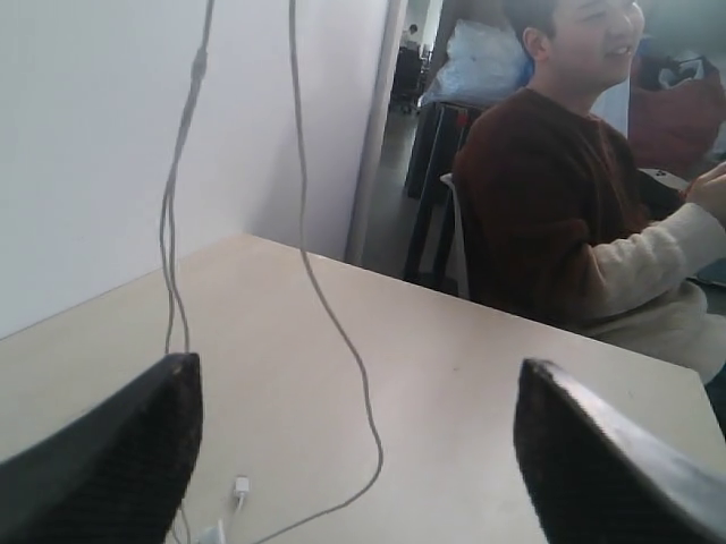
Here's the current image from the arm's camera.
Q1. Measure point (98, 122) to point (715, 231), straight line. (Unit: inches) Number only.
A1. 35.2

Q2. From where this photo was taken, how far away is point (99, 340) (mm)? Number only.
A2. 559

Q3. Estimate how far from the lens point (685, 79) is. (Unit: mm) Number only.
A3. 3002

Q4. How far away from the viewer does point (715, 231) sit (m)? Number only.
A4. 0.895

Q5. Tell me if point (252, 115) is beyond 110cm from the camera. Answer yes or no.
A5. No

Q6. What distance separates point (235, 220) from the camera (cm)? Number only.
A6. 87.2

